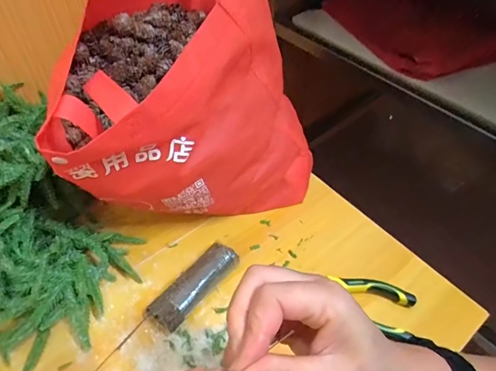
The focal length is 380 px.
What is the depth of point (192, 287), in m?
0.403
